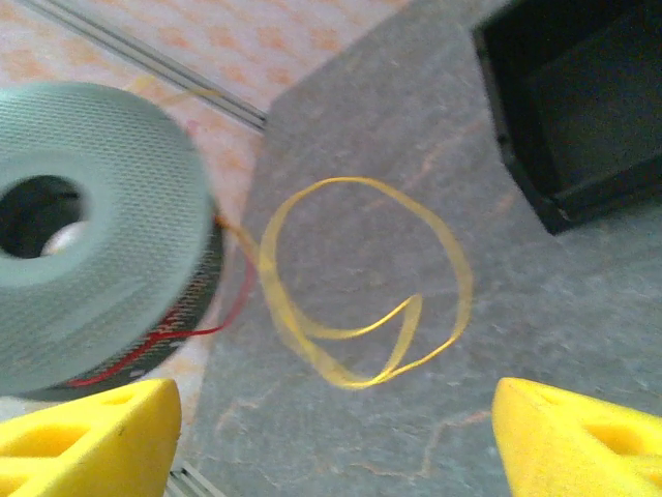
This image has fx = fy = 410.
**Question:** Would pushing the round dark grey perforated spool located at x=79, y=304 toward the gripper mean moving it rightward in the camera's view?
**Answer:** yes

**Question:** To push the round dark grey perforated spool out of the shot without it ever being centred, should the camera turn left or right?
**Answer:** right

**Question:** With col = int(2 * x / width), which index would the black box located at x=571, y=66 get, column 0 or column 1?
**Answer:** column 1

